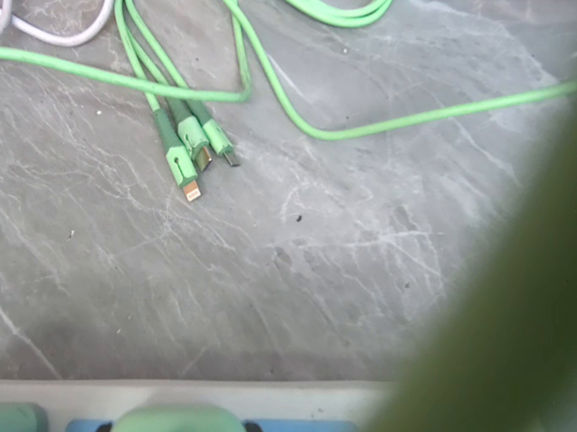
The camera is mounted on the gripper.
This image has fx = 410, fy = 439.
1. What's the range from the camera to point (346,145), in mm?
185 mm or so.
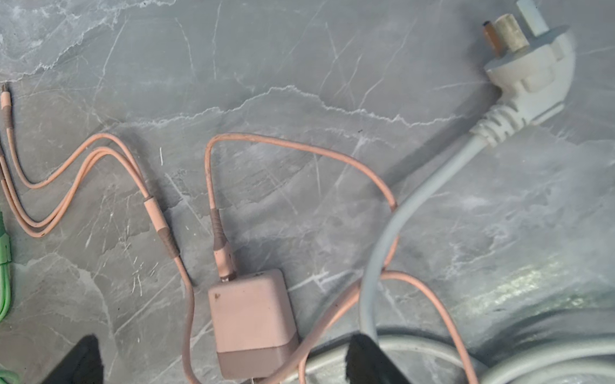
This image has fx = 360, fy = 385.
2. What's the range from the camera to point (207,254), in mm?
231 mm or so.
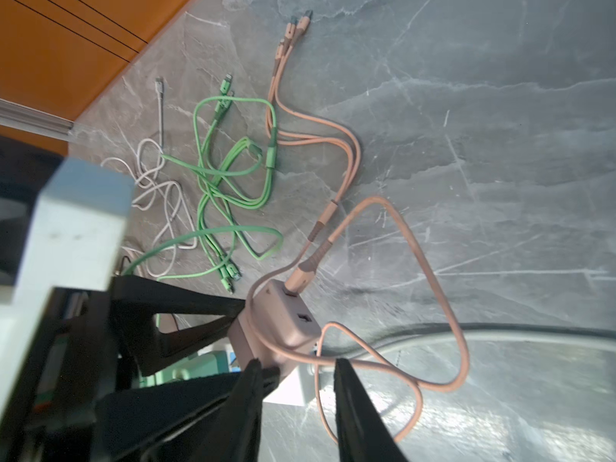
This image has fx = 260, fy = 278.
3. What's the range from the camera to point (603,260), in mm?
157 mm or so.
